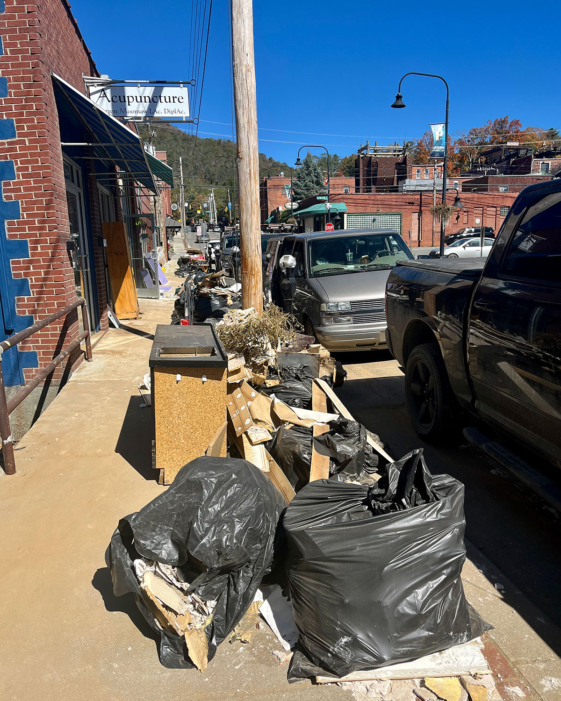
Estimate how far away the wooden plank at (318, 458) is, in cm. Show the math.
Edges: (322, 425), (318, 479)
Physical span ≈ 35.0 cm
Apparent span = √((322 − 318)² + (479 − 425)²) = 54 px
Focal length ≈ 540 px
Distance = focal length × physical span / apparent span = 540 × 35.0 / 54 = 350.0 cm
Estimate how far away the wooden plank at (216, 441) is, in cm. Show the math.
Edges: (224, 421), (223, 456)
Physical span ≈ 24.9 cm
Apparent span = √((224 − 223)² + (456 − 421)²) = 35 px
Distance = focal length × physical span / apparent span = 540 × 24.9 / 35 = 384.2 cm
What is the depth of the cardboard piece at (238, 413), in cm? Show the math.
Edges: (233, 386), (247, 429)
Physical span ≈ 34.0 cm
Apparent span = √((247 − 233)² + (429 − 386)²) = 45 px
Distance = focal length × physical span / apparent span = 540 × 34.0 / 45 = 408.0 cm
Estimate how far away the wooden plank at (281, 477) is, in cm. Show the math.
Edges: (265, 454), (295, 495)
Physical span ≈ 32.4 cm
Apparent span = √((295 − 265)² + (495 − 454)²) = 51 px
Distance = focal length × physical span / apparent span = 540 × 32.4 / 51 = 343.1 cm
